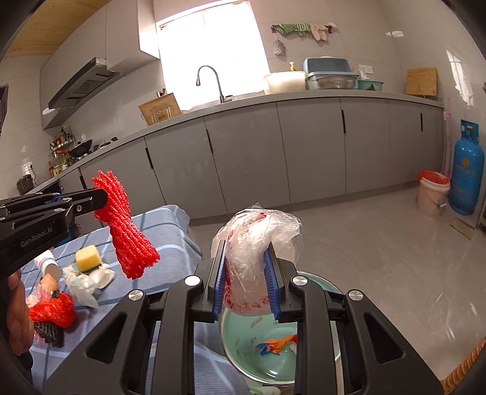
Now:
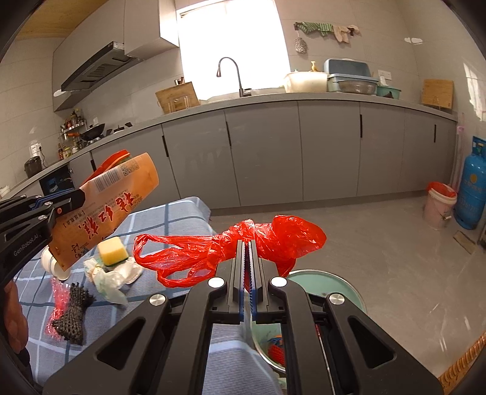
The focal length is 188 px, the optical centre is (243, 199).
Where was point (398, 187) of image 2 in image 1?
[388, 180]
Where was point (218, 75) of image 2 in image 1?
[197, 84]
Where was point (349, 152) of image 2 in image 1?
[333, 150]
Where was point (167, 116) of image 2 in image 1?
[150, 128]
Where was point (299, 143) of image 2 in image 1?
[281, 145]
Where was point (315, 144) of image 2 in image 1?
[298, 144]
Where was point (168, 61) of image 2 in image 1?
[149, 73]
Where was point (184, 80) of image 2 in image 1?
[166, 92]
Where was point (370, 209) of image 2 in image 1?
[361, 205]
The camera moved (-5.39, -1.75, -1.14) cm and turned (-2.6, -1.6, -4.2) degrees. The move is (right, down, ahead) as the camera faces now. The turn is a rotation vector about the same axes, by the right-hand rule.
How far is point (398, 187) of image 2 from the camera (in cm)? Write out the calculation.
Same point in image 1: (388, 180)
Lens distortion: too large to triangulate
Estimated depth ≈ 107.5 cm
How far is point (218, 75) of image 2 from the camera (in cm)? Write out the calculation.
Same point in image 1: (197, 84)
Lens distortion: too large to triangulate
Estimated depth ≈ 111.5 cm
